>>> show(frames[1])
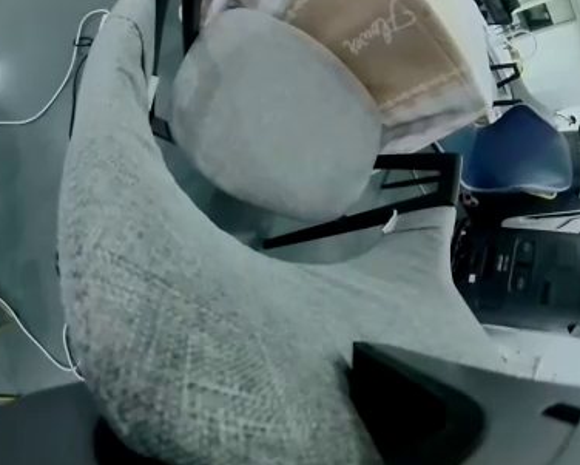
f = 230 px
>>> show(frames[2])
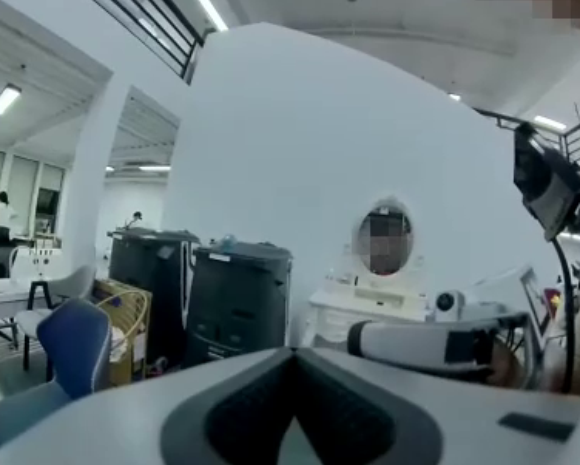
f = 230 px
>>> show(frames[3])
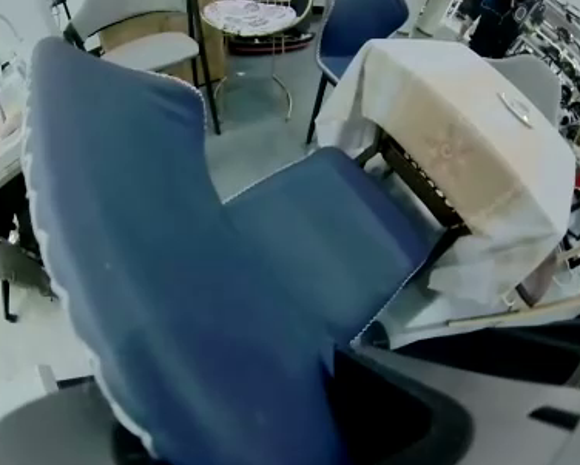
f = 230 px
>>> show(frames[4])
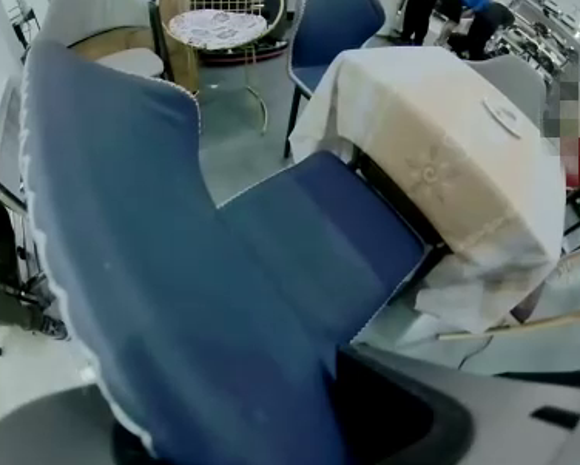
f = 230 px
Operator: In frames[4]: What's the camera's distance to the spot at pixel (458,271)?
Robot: Along the camera's viewing axis, the spot at pixel (458,271) is 49 cm out.
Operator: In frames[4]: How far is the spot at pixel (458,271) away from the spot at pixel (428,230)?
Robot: The actual distance between the spot at pixel (458,271) and the spot at pixel (428,230) is close to 13 cm.
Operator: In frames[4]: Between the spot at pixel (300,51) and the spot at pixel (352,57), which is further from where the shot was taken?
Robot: Comparing how far the spot at pixel (352,57) and the spot at pixel (300,51) are from the camera, the farther is the spot at pixel (300,51).
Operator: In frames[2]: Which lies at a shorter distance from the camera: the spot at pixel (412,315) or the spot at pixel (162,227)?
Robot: Of the two, the spot at pixel (412,315) and the spot at pixel (162,227), the one nearest the camera is the spot at pixel (412,315).
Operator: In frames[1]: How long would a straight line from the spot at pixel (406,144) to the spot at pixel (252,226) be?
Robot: The estimated distance from the spot at pixel (252,226) to the spot at pixel (406,144) is 56 cm.
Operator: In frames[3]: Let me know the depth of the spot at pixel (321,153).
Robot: Judging by eye, the spot at pixel (321,153) is 57 cm from the camera.
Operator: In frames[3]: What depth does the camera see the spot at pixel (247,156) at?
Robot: Measured from the camera, the spot at pixel (247,156) is 104 cm away.
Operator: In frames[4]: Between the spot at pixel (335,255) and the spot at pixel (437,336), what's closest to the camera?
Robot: Comparing the spot at pixel (335,255) with the spot at pixel (437,336), the nearer to the camera is the spot at pixel (335,255).
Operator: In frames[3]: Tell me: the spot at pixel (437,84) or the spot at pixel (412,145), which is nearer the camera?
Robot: Of the spot at pixel (437,84) and the spot at pixel (412,145), the lower depth value goes to the spot at pixel (437,84).
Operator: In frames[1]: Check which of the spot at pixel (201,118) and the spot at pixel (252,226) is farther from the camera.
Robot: From the camera's viewpoint, the farther of the spot at pixel (201,118) and the spot at pixel (252,226) is the spot at pixel (252,226).
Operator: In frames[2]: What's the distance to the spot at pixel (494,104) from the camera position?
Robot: The image puts the spot at pixel (494,104) at a depth of 408 cm.
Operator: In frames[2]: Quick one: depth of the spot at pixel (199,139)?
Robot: Seen from the camera, the spot at pixel (199,139) lies at a depth of 226 cm.
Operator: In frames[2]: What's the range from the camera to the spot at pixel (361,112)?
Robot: Seen from the camera, the spot at pixel (361,112) lies at a depth of 184 cm.
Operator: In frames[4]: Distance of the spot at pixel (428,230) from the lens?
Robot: The spot at pixel (428,230) appears at a camera distance of 52 cm.
